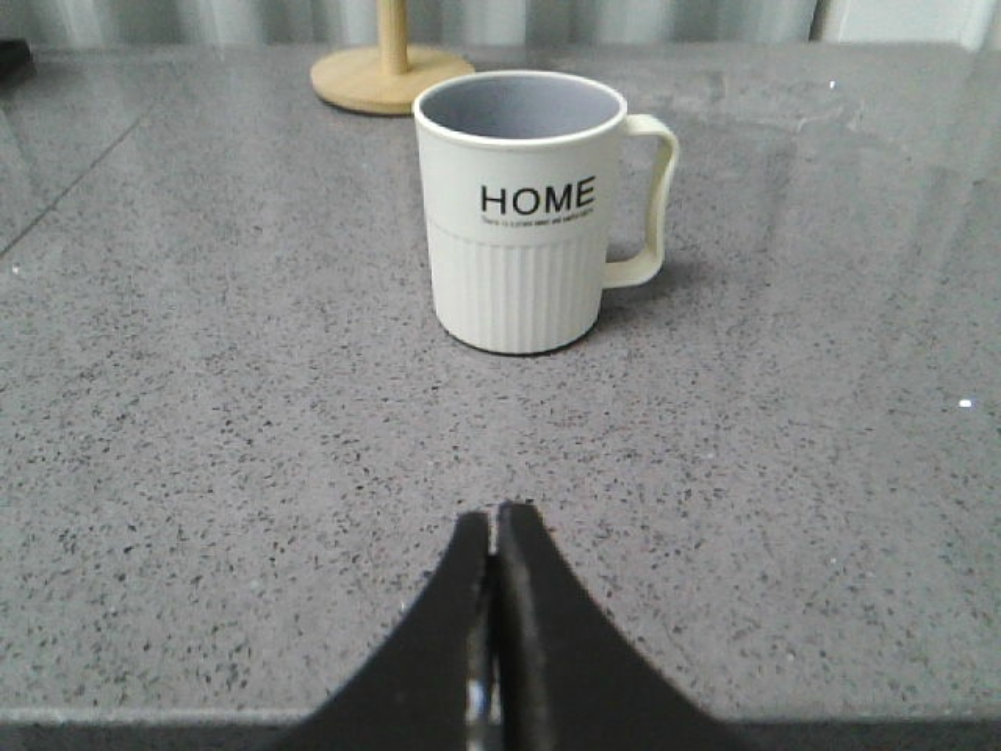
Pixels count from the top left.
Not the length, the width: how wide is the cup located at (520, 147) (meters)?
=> 0.105 m.
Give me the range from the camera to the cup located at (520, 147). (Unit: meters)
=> 0.267 m.
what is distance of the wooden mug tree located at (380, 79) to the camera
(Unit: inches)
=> 22.8 in.
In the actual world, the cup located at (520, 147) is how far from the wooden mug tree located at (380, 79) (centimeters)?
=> 35.3 cm.
